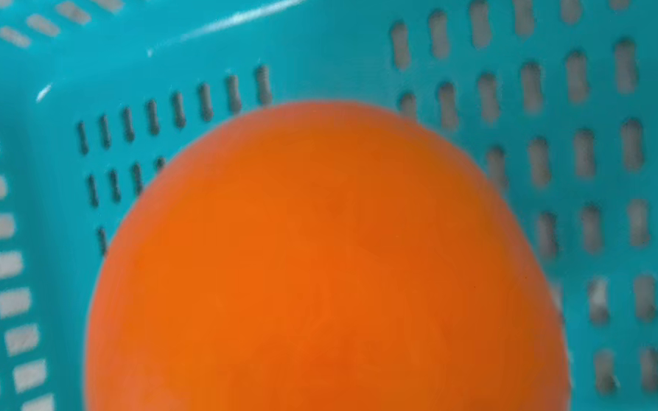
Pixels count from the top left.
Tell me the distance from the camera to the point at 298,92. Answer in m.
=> 0.139
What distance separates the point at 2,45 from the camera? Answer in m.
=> 0.157
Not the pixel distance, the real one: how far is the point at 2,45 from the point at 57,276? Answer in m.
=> 0.070
